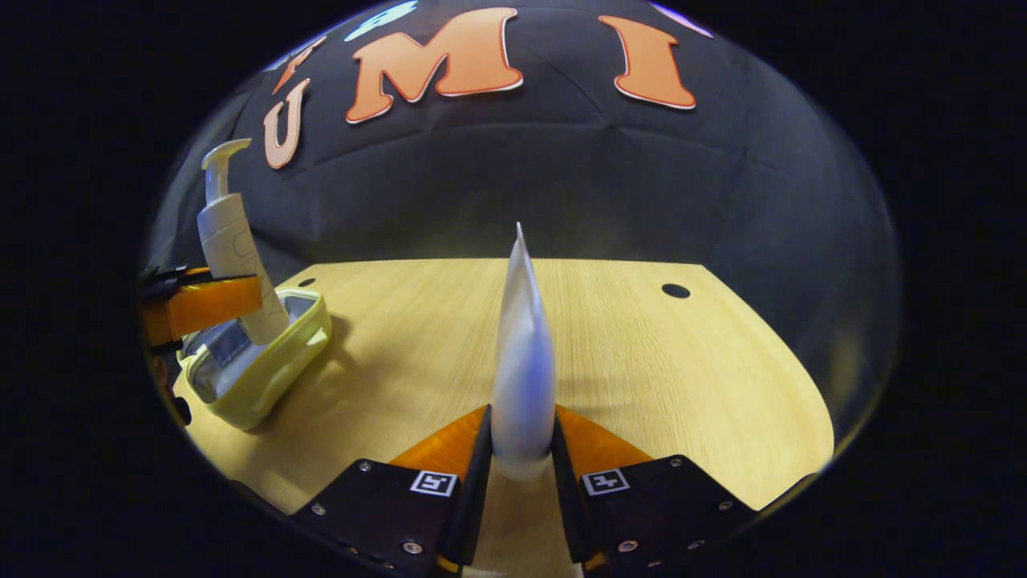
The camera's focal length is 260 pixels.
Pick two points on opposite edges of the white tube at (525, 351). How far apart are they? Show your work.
Physical span ≈ 2.3 cm
Endpoints: (497, 351), (553, 351)
Apparent span = 553 - 497 = 56 px
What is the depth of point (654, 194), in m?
0.369
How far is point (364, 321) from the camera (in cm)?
34.5
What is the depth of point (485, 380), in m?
0.247
